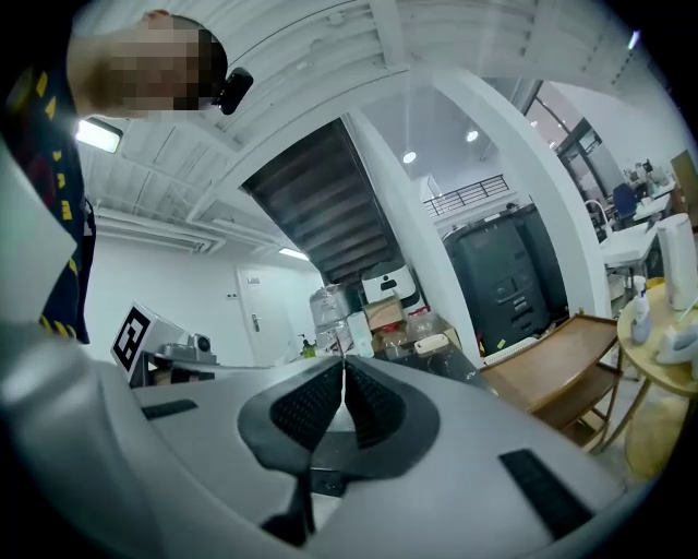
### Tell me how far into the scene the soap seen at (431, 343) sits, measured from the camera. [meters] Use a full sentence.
Seen from the camera, the soap seen at (431, 343) lies at a depth of 0.55 m.

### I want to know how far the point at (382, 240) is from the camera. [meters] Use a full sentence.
From the lens, the point at (382, 240) is about 2.51 m away.

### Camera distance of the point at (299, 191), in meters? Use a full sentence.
Seen from the camera, the point at (299, 191) lies at a depth of 1.84 m.

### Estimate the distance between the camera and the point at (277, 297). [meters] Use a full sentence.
Relative to the camera, the point at (277, 297) sits at a depth of 3.35 m.

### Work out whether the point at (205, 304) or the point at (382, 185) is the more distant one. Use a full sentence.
Measured from the camera, the farther of the point at (205, 304) and the point at (382, 185) is the point at (205, 304).

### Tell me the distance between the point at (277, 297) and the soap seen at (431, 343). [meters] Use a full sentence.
The distance from the point at (277, 297) to the soap seen at (431, 343) is 3.34 m.

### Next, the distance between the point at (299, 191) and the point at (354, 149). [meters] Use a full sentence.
Taking depth into account, the point at (299, 191) and the point at (354, 149) are 0.87 m apart.

